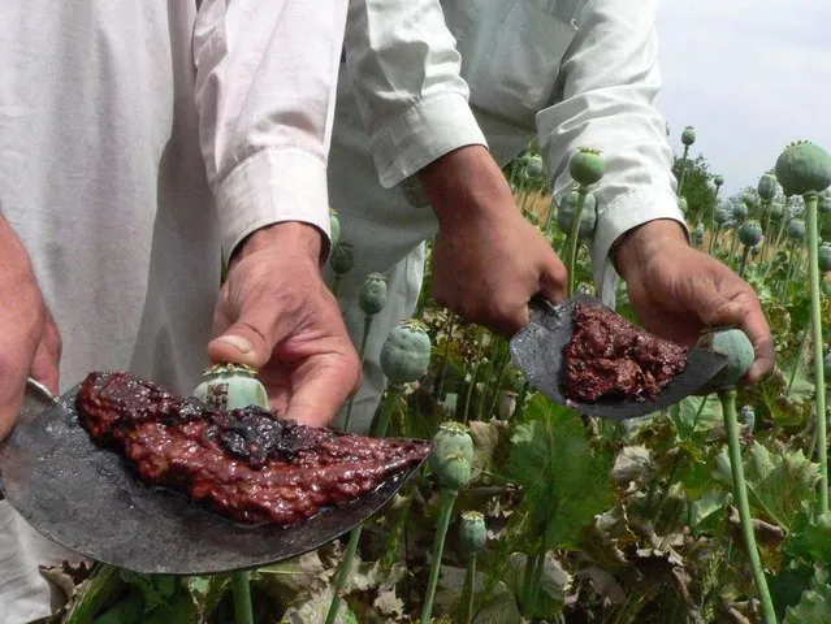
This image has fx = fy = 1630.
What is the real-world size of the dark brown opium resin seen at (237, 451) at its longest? It's 20.1 cm long.
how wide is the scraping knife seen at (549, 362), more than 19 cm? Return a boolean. False
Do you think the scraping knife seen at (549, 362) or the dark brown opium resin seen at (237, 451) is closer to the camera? Closer: the dark brown opium resin
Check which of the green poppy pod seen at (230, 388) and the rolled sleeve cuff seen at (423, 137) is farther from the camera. The rolled sleeve cuff is further.
